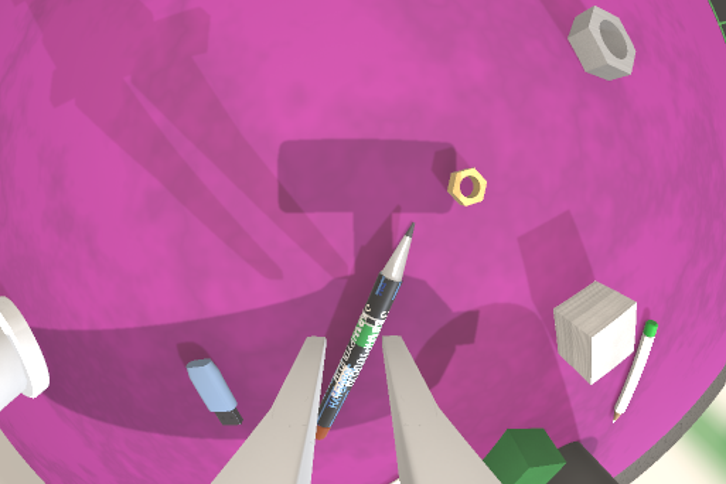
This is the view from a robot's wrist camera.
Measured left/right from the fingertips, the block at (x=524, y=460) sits 9.4 cm right.
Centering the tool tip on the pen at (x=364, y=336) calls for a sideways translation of 0.4 cm right.
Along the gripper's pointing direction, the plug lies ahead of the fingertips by 0.8 cm.
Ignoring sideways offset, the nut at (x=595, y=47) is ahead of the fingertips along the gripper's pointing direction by 0.7 cm.
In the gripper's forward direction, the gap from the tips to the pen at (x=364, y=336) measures 0.8 cm.
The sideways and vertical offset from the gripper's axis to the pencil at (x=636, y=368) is 19.9 cm right and 5.6 cm down.
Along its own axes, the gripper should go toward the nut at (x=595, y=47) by 10.8 cm right and 12.6 cm up.
